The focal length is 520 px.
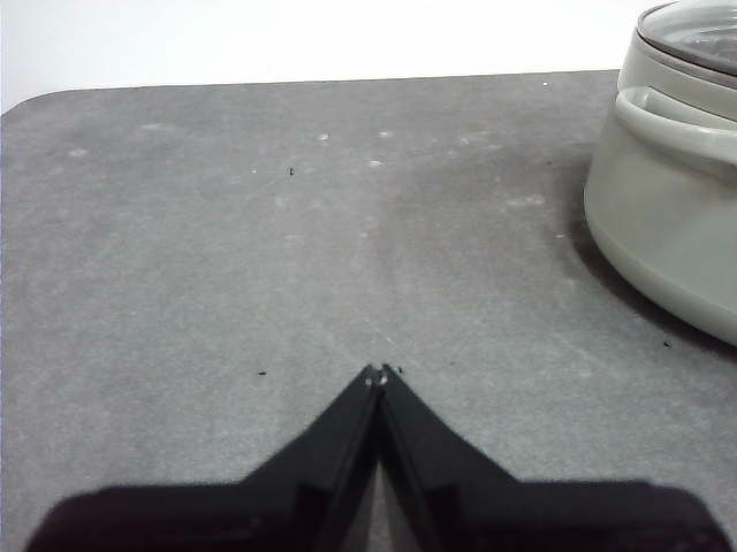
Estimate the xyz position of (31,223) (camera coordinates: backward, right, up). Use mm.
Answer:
(-398, -262, 40)

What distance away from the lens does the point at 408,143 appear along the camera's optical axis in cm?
51.9

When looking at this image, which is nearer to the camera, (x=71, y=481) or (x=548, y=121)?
(x=71, y=481)

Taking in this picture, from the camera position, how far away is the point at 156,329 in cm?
30.2

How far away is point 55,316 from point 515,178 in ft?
1.174

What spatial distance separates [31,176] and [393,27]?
0.450m

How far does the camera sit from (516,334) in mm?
296

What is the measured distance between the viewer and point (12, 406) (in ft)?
0.847

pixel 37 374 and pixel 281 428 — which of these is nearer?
pixel 281 428

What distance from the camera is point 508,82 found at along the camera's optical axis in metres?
0.673

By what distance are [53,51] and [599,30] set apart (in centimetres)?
69.7

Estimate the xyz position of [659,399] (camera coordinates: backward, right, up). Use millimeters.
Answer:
(-257, 138, -60)

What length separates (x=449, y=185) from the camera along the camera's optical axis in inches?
17.54

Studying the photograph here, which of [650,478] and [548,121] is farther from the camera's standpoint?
[548,121]

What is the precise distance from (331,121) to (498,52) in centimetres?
27.9

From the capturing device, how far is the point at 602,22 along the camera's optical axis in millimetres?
690

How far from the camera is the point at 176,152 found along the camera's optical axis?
0.505 metres
